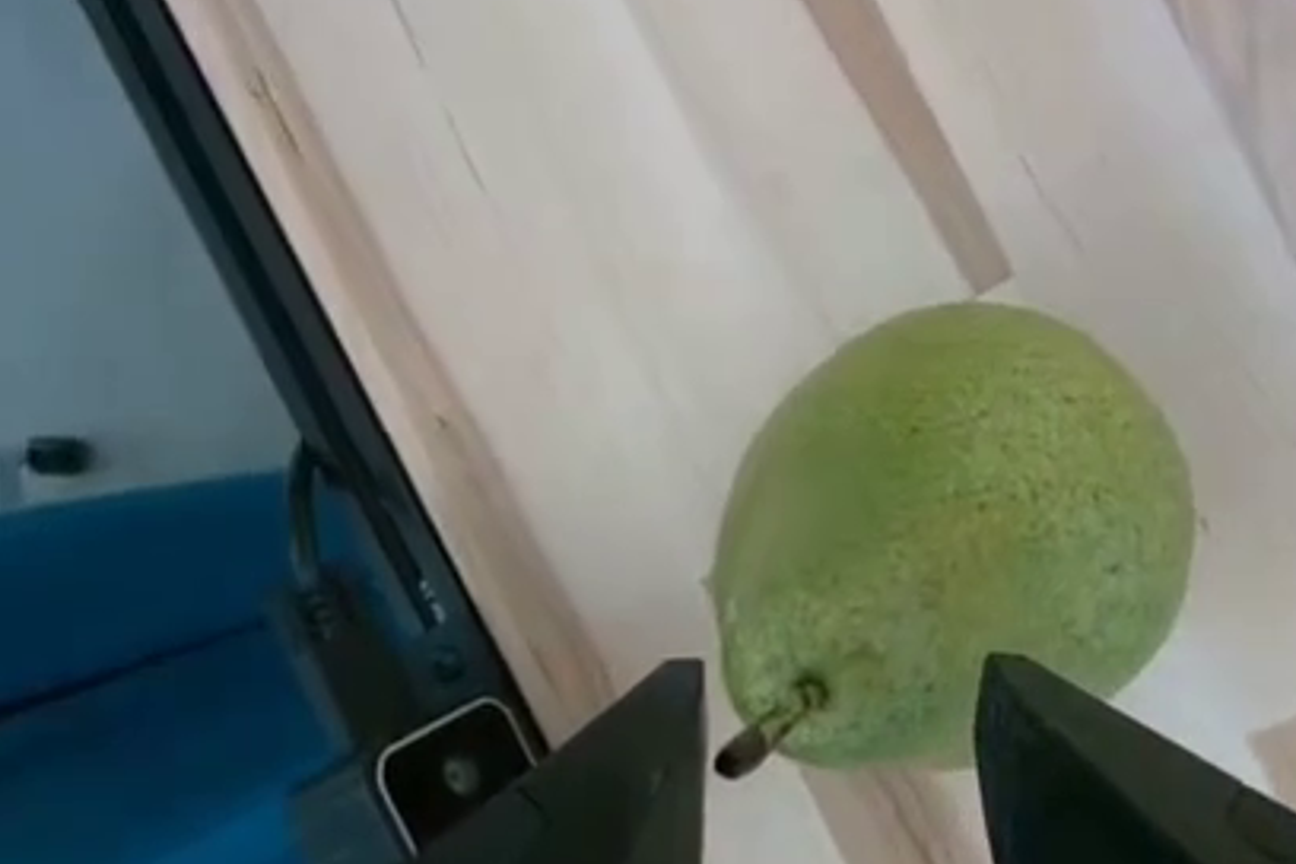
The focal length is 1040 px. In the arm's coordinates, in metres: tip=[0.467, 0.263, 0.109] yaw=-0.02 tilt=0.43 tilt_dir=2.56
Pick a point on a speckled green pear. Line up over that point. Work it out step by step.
Speckled green pear: at (957, 525)
Where the gripper would land: (885, 663)
Offset right in the picture ≈ 0.005 m
Offset up in the picture ≈ 0.015 m
Picture right, in the arm's axes = (cos(yaw), sin(yaw)) = (cos(-0.02), sin(-0.02)) = (1.000, -0.020)
Picture up, in the arm's axes = (-sin(yaw), cos(yaw)) = (0.020, 1.000)
Move = offset right × picture right + offset up × picture up = 0.005 × (1.000, -0.020) + 0.015 × (0.020, 1.000) = (0.005, 0.015) m
Target = tip + move = (0.467, 0.263) + (0.005, 0.015) = (0.472, 0.278) m
Distance to move = √(0.005² + 0.015²) = 0.016 m
Already lined up (within 0.02 m)? 0.016 < 0.02, so yes
